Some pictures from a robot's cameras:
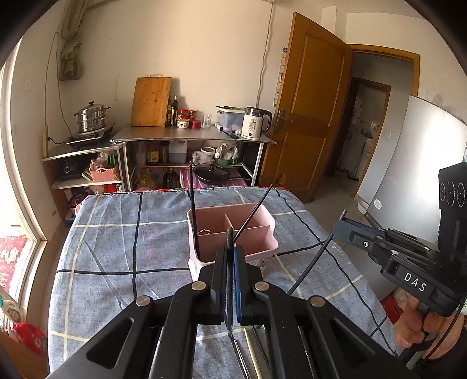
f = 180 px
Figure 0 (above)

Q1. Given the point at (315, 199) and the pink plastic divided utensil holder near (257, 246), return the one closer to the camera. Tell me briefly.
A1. the pink plastic divided utensil holder near (257, 246)

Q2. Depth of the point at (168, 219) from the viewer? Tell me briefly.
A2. Close to 46.4 centimetres.

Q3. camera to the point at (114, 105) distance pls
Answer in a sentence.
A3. That's 111.6 centimetres.

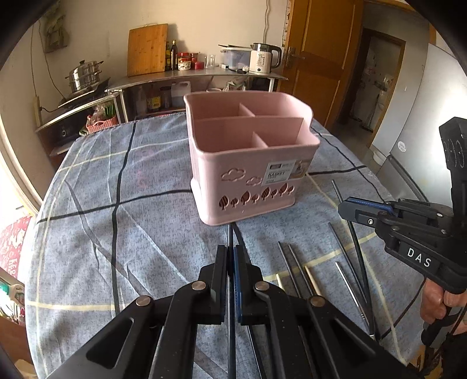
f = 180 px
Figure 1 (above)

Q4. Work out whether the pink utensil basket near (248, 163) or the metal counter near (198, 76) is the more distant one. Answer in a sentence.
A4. The metal counter, it's more distant.

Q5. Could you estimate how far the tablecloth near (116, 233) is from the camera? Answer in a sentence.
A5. The camera is 20.3 centimetres from the tablecloth near (116, 233).

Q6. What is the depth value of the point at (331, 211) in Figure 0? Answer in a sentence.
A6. The point at (331, 211) in Figure 0 sits about 198.1 centimetres away.

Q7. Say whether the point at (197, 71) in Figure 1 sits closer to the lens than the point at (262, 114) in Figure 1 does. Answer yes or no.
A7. no

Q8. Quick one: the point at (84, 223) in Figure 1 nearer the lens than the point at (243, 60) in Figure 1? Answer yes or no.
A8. yes

